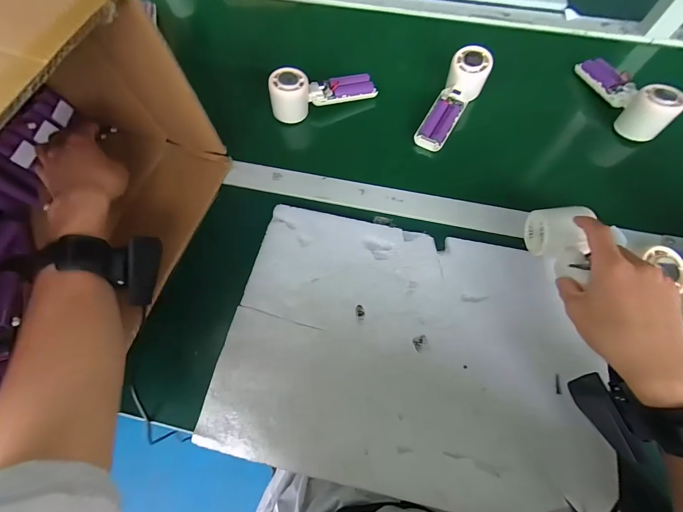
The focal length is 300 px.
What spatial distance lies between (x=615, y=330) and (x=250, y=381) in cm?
33.9

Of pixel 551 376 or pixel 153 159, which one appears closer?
pixel 551 376

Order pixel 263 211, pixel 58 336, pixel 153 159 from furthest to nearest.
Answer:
1. pixel 153 159
2. pixel 263 211
3. pixel 58 336

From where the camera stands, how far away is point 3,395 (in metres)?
0.214

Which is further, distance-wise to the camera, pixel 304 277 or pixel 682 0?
pixel 682 0

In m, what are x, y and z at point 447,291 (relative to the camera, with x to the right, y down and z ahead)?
(0.124, 0.042, 0.358)

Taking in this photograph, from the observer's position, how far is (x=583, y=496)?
283 mm

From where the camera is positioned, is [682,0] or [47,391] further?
[682,0]

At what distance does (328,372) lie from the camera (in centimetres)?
33.0

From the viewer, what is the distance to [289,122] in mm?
476

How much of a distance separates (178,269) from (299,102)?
0.963ft

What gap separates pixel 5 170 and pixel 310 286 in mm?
407

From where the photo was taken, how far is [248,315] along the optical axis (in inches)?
13.67

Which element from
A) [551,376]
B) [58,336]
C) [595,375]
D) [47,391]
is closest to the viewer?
[47,391]

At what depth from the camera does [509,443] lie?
29.9cm

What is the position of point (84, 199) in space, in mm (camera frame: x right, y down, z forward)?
(-254, -56, 301)

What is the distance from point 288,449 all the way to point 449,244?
29.2 centimetres

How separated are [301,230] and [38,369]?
0.264 metres

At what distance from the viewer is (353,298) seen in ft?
1.175

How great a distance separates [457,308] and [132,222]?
419mm

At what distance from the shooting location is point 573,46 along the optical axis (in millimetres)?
512

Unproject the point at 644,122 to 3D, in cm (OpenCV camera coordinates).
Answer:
(42.1, -18.6, 42.3)

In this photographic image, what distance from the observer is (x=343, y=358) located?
33.4 centimetres
